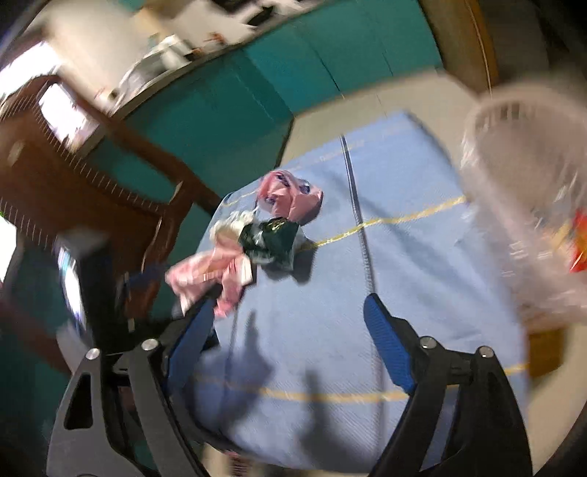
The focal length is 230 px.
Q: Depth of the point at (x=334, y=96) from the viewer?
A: About 150.8 centimeters
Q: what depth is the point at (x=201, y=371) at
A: About 23.4 centimeters
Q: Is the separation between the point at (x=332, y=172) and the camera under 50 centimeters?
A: Yes
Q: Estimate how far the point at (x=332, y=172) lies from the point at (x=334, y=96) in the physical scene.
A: About 164.0 centimeters
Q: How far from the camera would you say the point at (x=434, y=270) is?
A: About 15.4 centimeters
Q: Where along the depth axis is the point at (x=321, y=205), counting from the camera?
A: About 26.0 centimeters
